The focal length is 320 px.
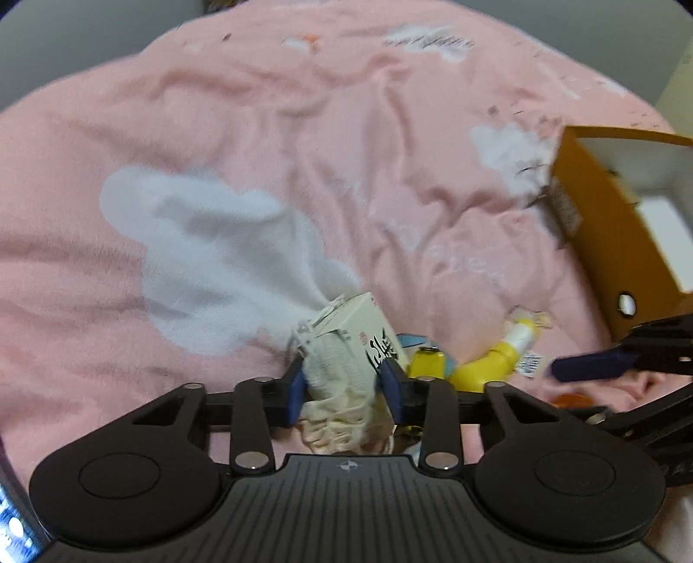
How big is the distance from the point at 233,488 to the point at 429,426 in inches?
1.92

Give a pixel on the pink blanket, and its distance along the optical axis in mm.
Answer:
[260, 152], 187 mm

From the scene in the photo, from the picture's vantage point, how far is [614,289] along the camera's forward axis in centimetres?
24.0

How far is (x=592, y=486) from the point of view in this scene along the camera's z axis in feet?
0.14

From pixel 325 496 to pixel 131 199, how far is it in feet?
0.48

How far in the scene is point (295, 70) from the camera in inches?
10.69

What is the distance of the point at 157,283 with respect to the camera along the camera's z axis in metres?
0.12

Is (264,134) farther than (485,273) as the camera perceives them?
No

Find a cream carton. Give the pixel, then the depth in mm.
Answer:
(355, 342), 142 mm

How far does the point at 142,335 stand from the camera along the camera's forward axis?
0.10 m

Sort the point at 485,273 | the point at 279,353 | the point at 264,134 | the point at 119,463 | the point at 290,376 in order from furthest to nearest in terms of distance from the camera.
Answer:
the point at 485,273
the point at 264,134
the point at 279,353
the point at 290,376
the point at 119,463

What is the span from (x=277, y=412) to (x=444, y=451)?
5.4cm

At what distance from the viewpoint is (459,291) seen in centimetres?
22.9

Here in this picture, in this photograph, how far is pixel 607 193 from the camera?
223 millimetres

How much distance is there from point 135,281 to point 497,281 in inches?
9.52

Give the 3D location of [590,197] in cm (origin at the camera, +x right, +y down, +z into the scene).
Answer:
(24.9, -9.5, 25.2)

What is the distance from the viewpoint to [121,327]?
0.326 ft

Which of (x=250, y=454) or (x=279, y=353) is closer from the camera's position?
(x=250, y=454)

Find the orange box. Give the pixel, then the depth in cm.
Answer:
(607, 243), 24.3 cm

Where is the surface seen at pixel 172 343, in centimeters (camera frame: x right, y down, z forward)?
(-7.0, 2.1, 11.3)
